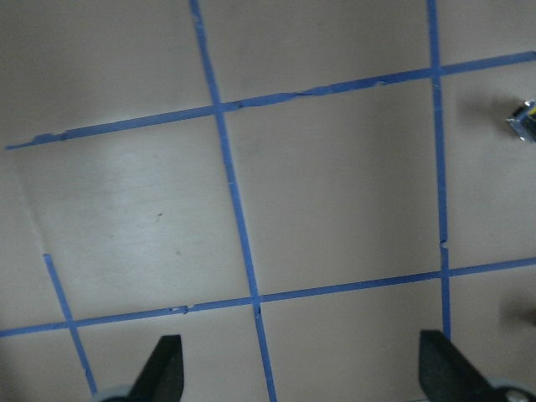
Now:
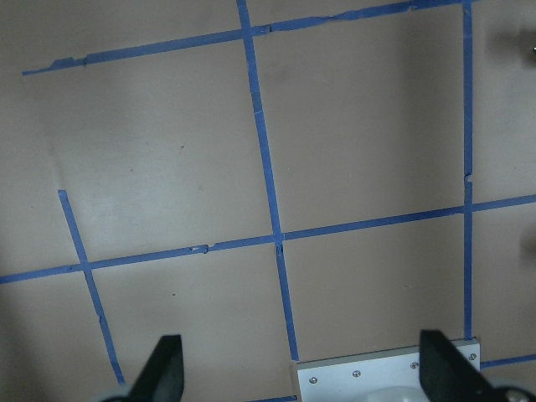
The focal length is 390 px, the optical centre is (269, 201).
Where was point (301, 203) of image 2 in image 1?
[276, 268]
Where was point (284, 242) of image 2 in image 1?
[262, 304]
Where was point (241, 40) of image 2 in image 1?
[213, 116]
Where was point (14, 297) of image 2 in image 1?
[5, 351]
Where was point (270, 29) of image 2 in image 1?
[241, 105]
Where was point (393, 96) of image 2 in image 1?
[364, 167]
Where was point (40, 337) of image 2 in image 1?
[30, 387]
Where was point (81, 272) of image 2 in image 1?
[67, 329]
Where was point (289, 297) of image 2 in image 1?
[267, 356]
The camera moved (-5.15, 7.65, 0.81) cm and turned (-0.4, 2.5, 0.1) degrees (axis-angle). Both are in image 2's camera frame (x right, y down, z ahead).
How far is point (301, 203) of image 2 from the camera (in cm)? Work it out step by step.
Same point in image 1: (276, 268)
Lens distortion: small
Without the rotation = (276, 268) rotated by (0.4, -2.5, -0.1) degrees = (259, 265)
Shift in y = 265 - 203 = 62 px
Pixels from centre = 265 - 201 = 64 px
Depth = (focal length × move down - pixels from centre × move ahead) / shift = (390 × 7.65 - 64 × 0.81) / 62 = (2983.5 - 51.84) / 62 = 2931.66 / 62 = 47.3 cm
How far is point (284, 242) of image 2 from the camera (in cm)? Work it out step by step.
Same point in image 1: (262, 304)
Lens distortion: small
Without the rotation = (262, 304) rotated by (0.4, -2.5, -0.1) degrees = (245, 301)
Shift in y = 301 - 242 = 59 px
Pixels from centre = 301 - 201 = 100 px
Depth = (focal length × move down - pixels from centre × move ahead) / shift = (390 × 7.65 - 100 × 0.81) / 59 = (2983.5 - 81) / 59 = 2902.5 / 59 = 49.2 cm
